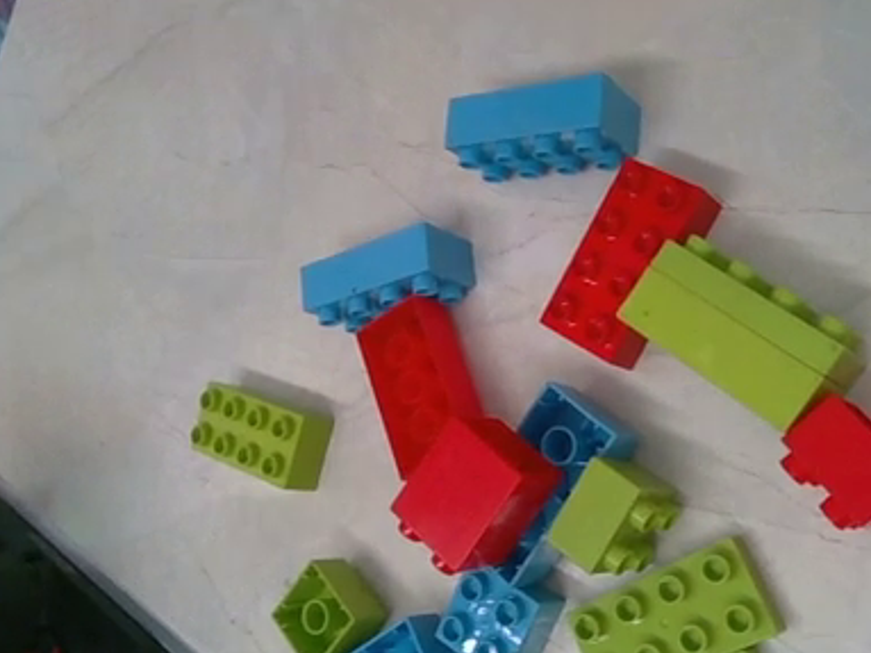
width of the lego at (480, 492): 4.1 centimetres
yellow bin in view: No
